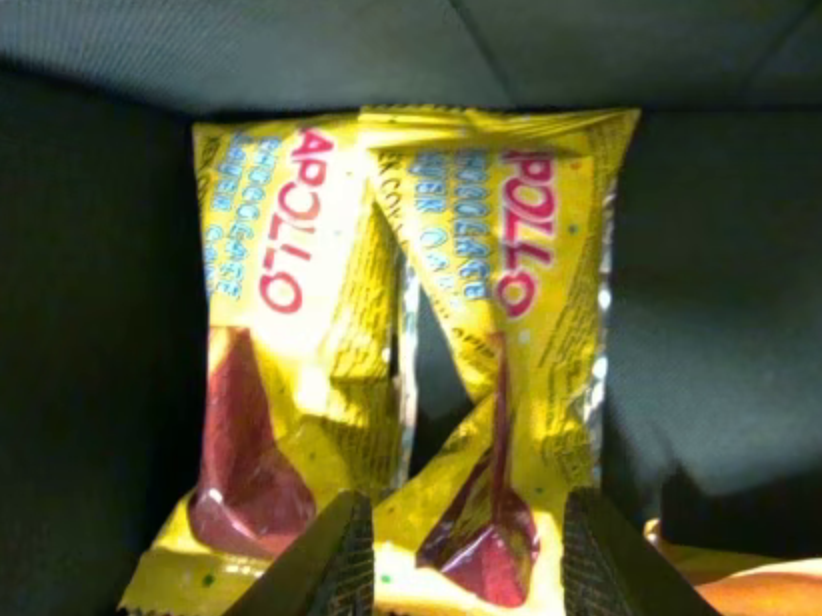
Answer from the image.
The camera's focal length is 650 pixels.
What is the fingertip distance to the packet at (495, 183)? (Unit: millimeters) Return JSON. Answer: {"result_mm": 58}
